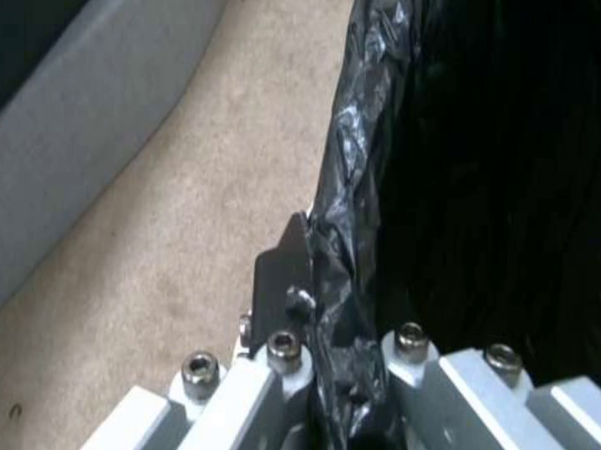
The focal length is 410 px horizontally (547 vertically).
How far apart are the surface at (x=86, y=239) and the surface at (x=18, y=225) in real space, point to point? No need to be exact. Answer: The distance is about 9 cm.
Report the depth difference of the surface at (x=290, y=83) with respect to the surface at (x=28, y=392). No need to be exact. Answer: The surface at (x=290, y=83) sits 20 cm further back.
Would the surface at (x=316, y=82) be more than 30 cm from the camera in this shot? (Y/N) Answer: Y.
